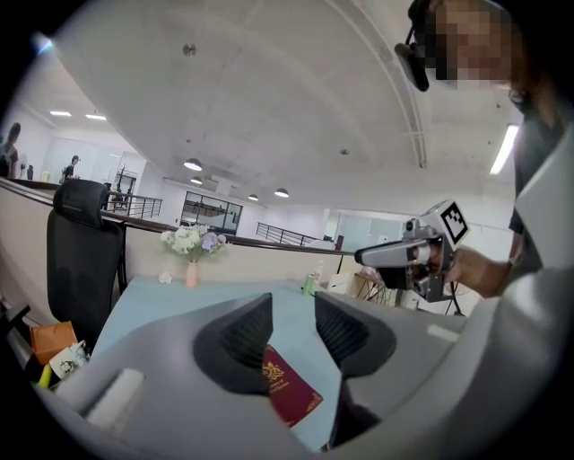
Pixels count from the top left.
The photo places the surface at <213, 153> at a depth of 13.8 ft.
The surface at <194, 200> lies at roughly 19.3 ft from the camera.
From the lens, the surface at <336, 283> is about 3.9 ft away.
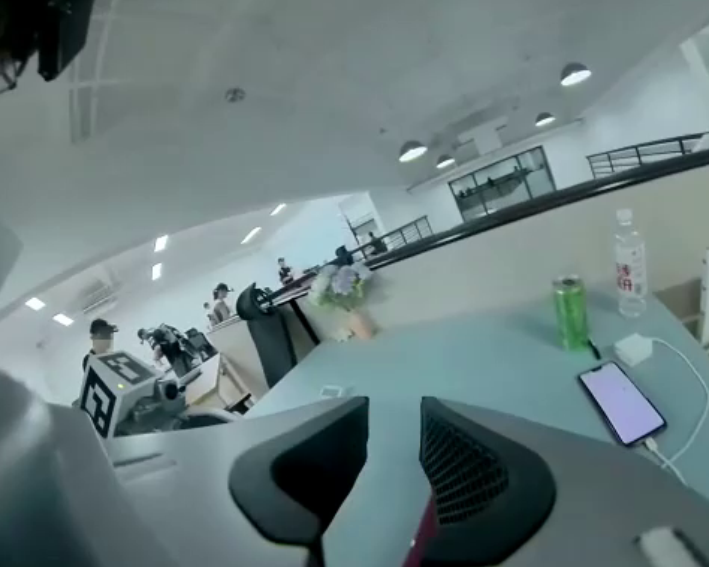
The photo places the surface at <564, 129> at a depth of 11.3 ft.
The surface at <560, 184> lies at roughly 13.2 ft from the camera.
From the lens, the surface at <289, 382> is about 2.7 ft away.
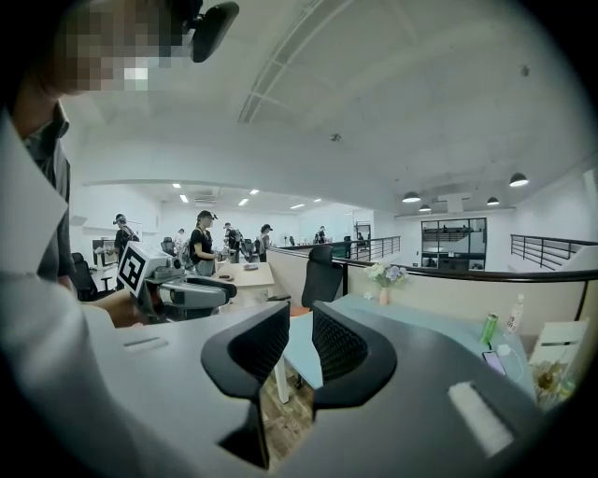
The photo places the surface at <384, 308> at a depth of 2.7 ft.
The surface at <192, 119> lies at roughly 5.4 ft from the camera.
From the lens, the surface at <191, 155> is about 5.8 ft away.
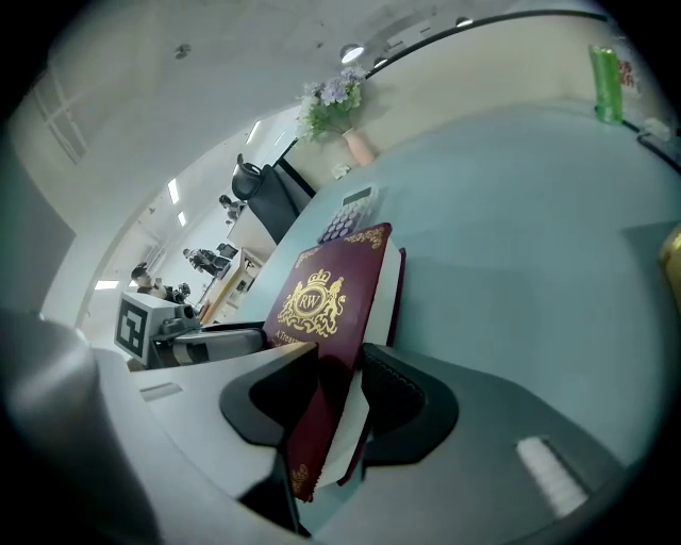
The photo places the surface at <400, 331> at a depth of 0.4 ft.
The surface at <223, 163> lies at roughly 12.3 ft from the camera.
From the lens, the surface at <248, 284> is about 3.6 ft away.
